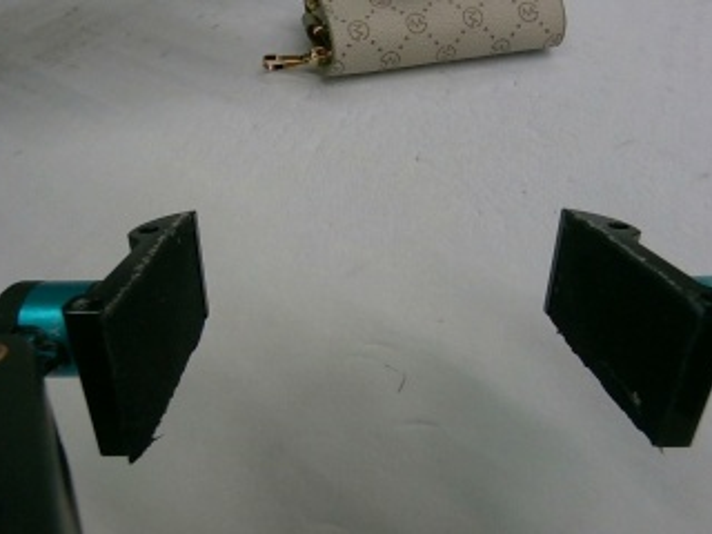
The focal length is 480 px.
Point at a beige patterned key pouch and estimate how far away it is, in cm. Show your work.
Position in the image: (372, 36)
Edge pixels: (310, 37), (561, 37)
Size in the image = 561 - 310 = 251 px
Real size: about 10.7 cm
Distance from the camera = focal length * real size / size in the image = 480 * 10.7 / 251 = 20.5 cm
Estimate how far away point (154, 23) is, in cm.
24.6
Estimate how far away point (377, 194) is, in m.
0.17
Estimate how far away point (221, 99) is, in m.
0.20
